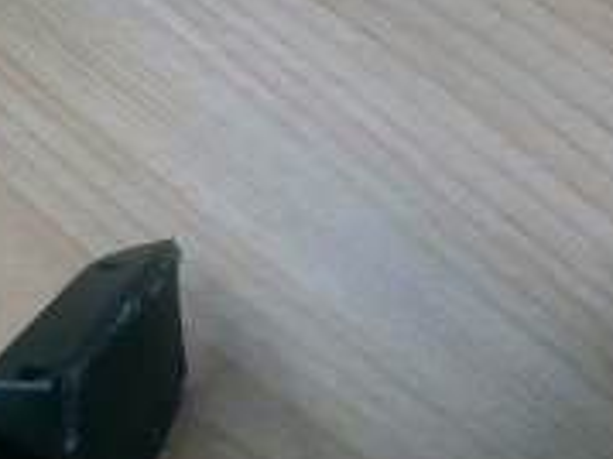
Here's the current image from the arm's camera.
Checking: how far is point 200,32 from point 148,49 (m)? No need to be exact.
0.01 m
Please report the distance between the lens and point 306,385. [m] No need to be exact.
0.11 m
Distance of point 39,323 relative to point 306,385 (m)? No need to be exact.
0.04 m
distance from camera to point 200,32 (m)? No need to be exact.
0.14 m
